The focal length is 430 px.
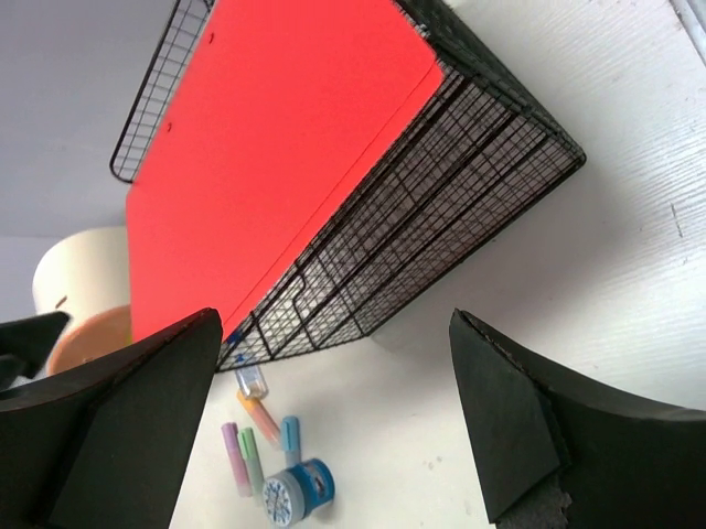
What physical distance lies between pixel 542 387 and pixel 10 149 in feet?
2.963

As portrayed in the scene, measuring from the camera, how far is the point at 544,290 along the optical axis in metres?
0.380

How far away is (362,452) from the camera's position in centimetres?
52.7

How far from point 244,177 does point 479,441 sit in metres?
0.196

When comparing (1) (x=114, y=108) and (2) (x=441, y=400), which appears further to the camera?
(1) (x=114, y=108)

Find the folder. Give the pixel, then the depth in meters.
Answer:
(276, 143), 0.232 meters

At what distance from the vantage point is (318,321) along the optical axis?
14.66 inches

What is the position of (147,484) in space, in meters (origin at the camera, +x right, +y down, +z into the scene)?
(-0.047, 0.049, 0.097)

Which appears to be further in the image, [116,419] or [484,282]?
[484,282]

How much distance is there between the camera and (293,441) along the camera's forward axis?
23.66 inches

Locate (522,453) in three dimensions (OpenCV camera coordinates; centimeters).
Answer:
(3.5, 3.8, 8.9)

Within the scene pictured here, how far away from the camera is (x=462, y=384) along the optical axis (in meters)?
0.136

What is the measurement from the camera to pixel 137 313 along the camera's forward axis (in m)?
0.355

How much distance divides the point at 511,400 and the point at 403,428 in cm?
41.8

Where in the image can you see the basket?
(441, 219)

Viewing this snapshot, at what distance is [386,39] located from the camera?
0.181m

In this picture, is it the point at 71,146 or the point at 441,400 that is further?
the point at 71,146

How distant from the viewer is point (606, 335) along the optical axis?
1.137 feet

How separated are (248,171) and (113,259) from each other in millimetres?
456
